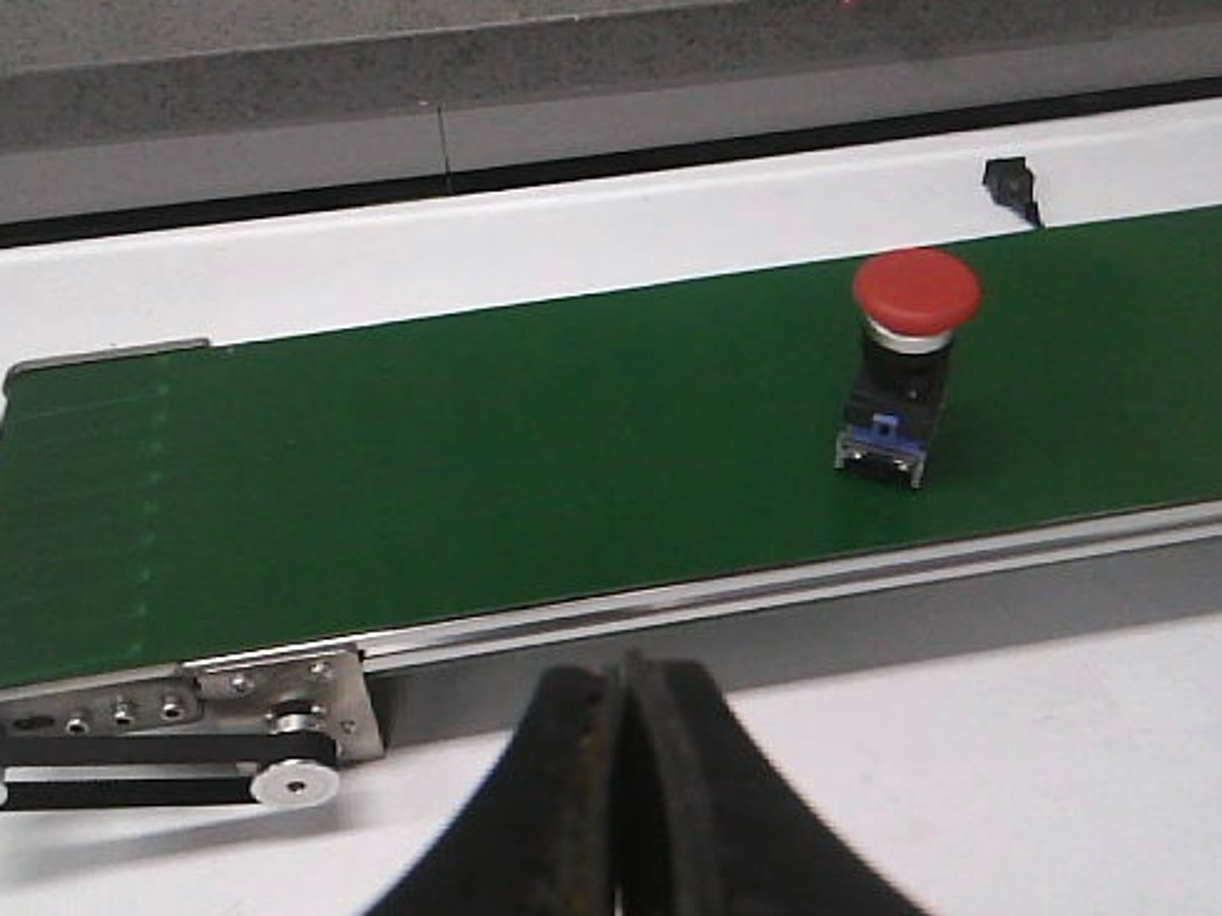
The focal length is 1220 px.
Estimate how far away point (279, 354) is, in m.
0.474
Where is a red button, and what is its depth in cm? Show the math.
Position in the image: (922, 294)
Endpoints: (854, 292), (979, 292)
Apparent size = 979 - 854 = 125 px
Actual size ≈ 3.7 cm
Distance = focal length × actual size / apparent size = 1220 × 3.7 / 125 = 36.1 cm
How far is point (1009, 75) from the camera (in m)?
0.657
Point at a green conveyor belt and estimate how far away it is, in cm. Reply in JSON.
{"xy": [496, 459], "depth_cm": 43.3}
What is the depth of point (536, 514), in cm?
41.5
